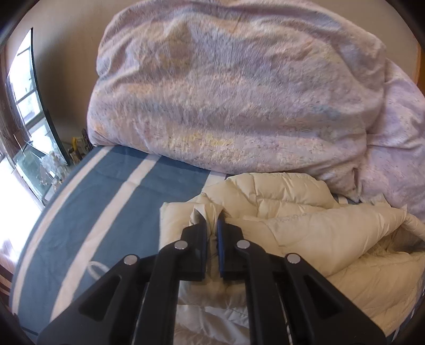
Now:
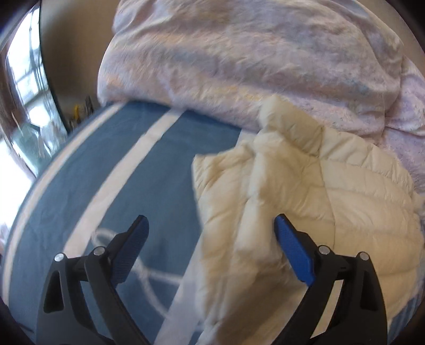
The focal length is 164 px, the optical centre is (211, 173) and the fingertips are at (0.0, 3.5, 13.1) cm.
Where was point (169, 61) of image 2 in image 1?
[141, 111]
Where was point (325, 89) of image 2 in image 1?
[291, 123]
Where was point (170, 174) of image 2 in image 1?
[145, 216]
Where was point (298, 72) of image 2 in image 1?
[259, 111]
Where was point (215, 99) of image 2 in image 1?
[182, 147]
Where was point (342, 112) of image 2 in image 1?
[312, 143]
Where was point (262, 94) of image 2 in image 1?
[226, 138]
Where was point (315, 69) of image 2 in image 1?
[278, 105]
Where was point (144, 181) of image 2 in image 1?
[126, 223]
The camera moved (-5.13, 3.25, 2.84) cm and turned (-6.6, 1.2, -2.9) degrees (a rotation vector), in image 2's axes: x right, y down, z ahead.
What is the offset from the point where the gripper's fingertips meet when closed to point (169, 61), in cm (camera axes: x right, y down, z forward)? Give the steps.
Match in image 1: (141, 111)
Lens distortion: noticeable, but triangulation still works here
Corrected for the turn = (141, 111) rotated by (6.6, -1.2, 2.9) degrees = (137, 84)
Shift in x = 137 − 169 = -32 px
Pixels from centre = 137 − 211 = -74 px
Depth = (focal length × move right − pixels from centre × move ahead) ÷ shift = (164 × (-5.13) − (-74) × 2.84) ÷ (-32) = (-841.32 − (-210.16)) ÷ (-32) = -631.16 ÷ (-32) = 19.7 cm
Right of the camera ≈ -6.3 cm
Down from the camera ≈ -16.7 cm
From the fingertips = (right, down, depth) − fingertips = (-6.3, -16.7, 19.7) − (0.0, 3.5, 13.1) = (-6.3, -20.2, 6.6) cm
If I closed now, would that point be between the fingertips? no
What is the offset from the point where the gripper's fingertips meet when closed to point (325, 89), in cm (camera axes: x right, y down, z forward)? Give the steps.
Match in image 1: (291, 123)
Lens distortion: too large to triangulate
Estimated depth ≈ 16.8 cm
Right of the camera ≈ 16.1 cm
Down from the camera ≈ -11.9 cm
From the fingertips = (right, down, depth) − fingertips = (16.1, -11.9, 16.8) − (0.0, 3.5, 13.1) = (16.1, -15.4, 3.7) cm
If I closed now, would that point be between the fingertips? no
